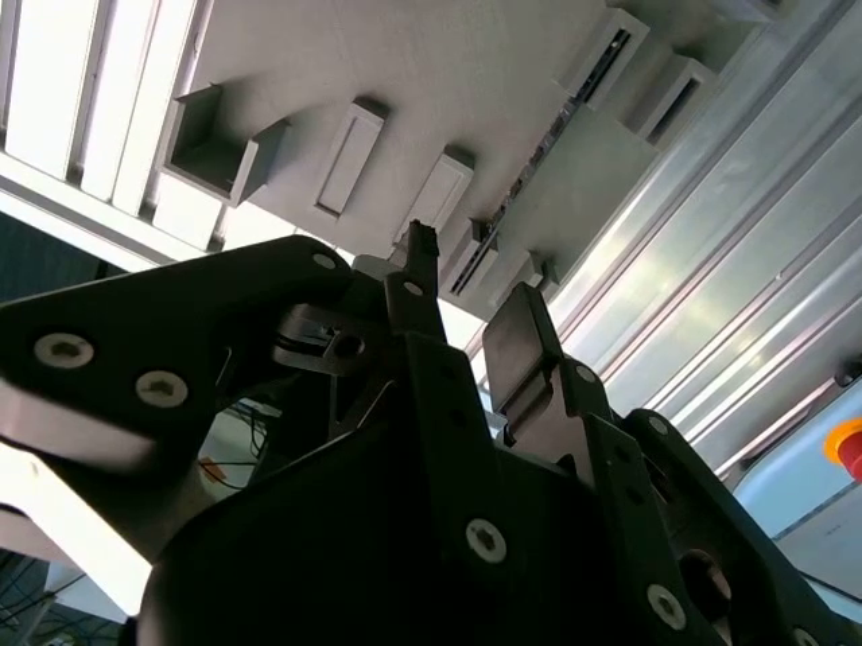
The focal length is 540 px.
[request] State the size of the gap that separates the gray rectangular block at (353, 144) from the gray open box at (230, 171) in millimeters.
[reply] 22
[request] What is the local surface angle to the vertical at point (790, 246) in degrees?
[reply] 90
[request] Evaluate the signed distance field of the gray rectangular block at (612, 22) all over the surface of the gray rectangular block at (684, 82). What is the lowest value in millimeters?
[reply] 18
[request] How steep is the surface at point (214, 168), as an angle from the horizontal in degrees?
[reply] 87
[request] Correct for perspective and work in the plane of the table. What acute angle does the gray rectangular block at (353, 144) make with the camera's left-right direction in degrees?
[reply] 62
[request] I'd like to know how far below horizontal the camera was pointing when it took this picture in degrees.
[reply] 58
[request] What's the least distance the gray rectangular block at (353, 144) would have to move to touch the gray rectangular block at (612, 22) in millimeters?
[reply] 77
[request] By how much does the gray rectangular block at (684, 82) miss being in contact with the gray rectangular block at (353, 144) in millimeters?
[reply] 107
